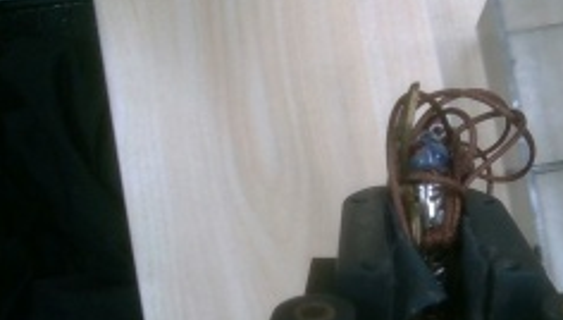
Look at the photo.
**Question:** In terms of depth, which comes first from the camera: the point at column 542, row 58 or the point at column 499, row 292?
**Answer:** The point at column 499, row 292 is closer to the camera.

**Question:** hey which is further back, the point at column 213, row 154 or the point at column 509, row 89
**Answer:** The point at column 213, row 154 is the farther one.

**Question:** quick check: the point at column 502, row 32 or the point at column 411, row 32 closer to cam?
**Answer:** The point at column 502, row 32 is closest.

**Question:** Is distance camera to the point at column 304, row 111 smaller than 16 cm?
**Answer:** No

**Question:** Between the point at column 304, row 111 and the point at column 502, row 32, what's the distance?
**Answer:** 8.7 cm

